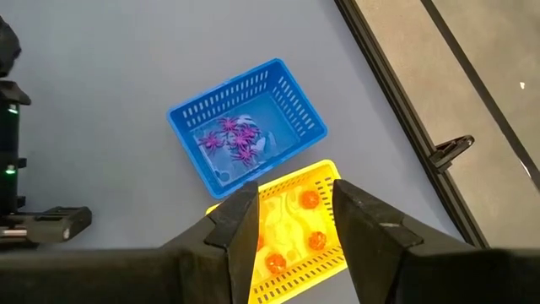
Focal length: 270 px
Depth of the yellow tray located at (291, 232) from the viewer?
Options: 16 cm | 34 cm
Answer: 34 cm
Align with the blue tray located at (245, 135): left or right?
Options: left | right
Answer: left
